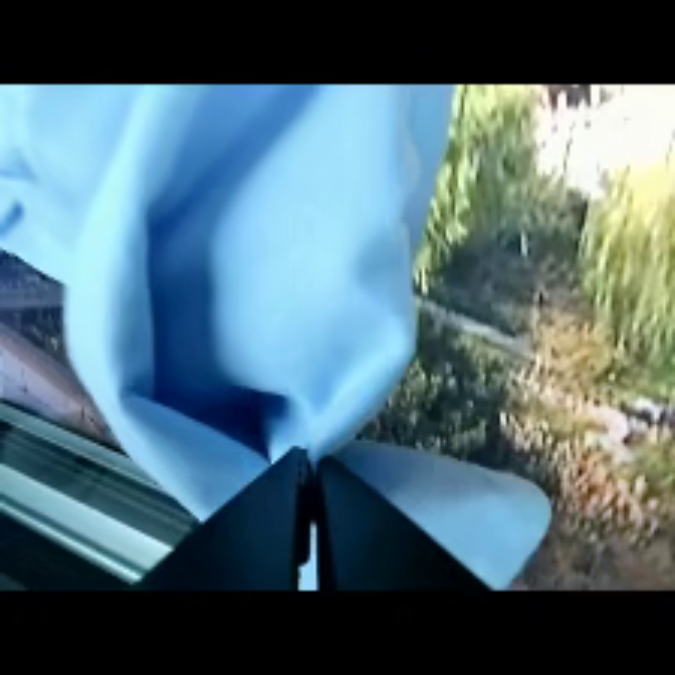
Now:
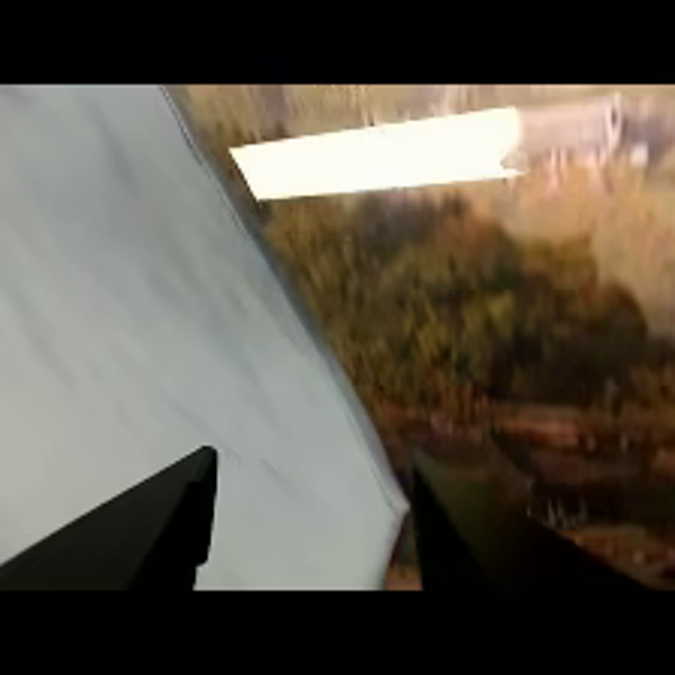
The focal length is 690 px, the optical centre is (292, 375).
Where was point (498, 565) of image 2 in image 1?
on the gripper
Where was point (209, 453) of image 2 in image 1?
on the gripper
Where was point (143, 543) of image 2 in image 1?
on the gripper
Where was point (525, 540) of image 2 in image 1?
on the gripper
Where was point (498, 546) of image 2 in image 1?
on the gripper
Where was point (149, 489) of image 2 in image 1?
on the gripper
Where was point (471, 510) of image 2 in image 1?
on the gripper
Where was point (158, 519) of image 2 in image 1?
on the gripper
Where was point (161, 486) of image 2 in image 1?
on the gripper
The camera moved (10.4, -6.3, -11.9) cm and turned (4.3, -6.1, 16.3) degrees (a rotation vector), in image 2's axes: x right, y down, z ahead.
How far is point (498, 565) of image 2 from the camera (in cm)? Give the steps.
In image 1: it moves with the camera, so can't triangulate
Estimated depth ≈ 12.7 cm
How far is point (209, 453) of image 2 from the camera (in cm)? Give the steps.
In image 1: it moves with the camera, so can't triangulate
Estimated depth ≈ 19.4 cm
